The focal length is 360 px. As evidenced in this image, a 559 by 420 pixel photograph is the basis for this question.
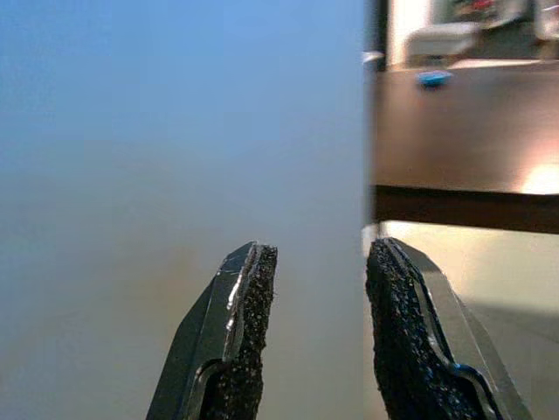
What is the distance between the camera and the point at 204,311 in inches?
3.06

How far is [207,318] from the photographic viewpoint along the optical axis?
0.247 ft

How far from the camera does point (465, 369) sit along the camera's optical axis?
0.063 metres

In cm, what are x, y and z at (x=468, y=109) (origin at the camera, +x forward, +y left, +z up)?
(86.0, -45.0, 24.2)

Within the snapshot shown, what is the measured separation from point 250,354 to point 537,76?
1.130m

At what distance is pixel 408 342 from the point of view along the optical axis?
7.1 cm

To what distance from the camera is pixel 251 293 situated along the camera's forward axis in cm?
8.4

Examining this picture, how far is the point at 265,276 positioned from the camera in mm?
94

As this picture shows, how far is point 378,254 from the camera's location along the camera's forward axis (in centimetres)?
9.4

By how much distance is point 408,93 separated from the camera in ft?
2.981

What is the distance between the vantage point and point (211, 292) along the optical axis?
3.27 inches

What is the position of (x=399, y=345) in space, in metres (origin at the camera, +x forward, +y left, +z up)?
(0.074, -0.024, -0.028)

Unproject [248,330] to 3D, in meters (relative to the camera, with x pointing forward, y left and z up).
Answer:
(0.077, 0.007, -0.026)
